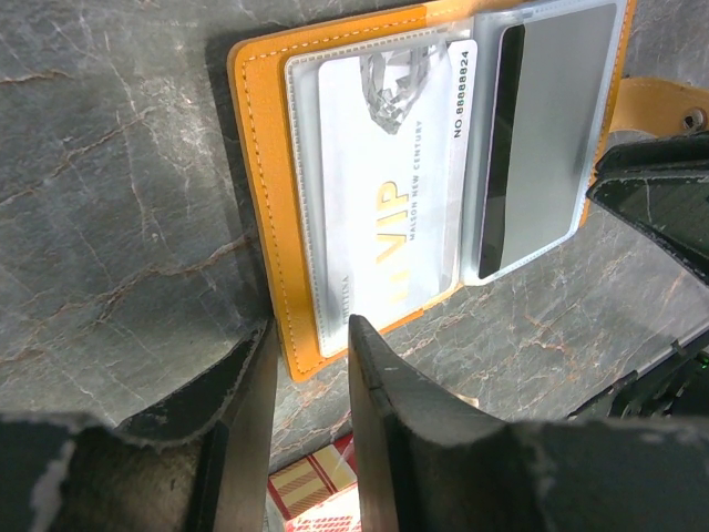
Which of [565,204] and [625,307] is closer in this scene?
[565,204]

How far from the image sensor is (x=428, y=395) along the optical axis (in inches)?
3.44

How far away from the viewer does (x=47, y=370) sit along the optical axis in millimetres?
114

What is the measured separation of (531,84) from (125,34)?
11.7 centimetres

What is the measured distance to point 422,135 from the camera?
139 millimetres

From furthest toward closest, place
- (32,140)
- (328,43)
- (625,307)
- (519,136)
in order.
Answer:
(625,307) > (519,136) > (328,43) > (32,140)

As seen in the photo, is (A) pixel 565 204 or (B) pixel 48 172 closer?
(B) pixel 48 172

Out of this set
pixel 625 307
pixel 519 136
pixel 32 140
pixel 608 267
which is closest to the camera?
pixel 32 140

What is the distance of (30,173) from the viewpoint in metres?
0.094

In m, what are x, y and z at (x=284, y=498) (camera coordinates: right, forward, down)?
(-0.026, 0.175, 0.086)

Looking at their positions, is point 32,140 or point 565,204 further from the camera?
point 565,204

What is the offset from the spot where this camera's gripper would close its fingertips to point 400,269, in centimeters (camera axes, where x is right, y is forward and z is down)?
(2.9, 1.1, -1.8)

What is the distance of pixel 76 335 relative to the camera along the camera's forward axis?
0.115 meters

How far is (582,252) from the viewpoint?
0.250 m

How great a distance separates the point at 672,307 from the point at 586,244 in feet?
0.570

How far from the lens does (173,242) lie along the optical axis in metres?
0.120

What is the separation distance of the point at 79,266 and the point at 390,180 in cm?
8.5

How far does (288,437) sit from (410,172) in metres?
0.107

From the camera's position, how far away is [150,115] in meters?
0.104

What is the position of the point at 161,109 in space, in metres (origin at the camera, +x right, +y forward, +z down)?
(-0.044, 0.105, -0.035)

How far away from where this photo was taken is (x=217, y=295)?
134 mm

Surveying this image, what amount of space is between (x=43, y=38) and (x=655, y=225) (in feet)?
0.640

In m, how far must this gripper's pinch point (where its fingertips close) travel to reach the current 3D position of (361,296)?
0.019

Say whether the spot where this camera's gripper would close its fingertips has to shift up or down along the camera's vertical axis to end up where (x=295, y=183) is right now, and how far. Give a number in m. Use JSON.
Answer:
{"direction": "up", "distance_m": 0.040}

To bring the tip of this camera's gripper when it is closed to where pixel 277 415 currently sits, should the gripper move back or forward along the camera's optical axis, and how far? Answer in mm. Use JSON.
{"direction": "forward", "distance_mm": 22}

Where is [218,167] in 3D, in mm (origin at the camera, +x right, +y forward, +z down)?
(-34, 118, -25)

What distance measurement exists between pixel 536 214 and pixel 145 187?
139mm
